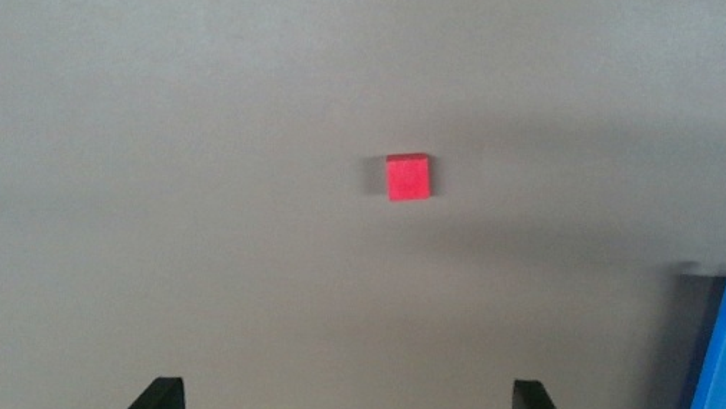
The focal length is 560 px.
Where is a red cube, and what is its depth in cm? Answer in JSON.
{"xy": [406, 170], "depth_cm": 46.5}
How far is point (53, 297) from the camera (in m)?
0.522
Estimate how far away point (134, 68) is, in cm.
46.9
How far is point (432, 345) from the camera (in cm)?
52.7
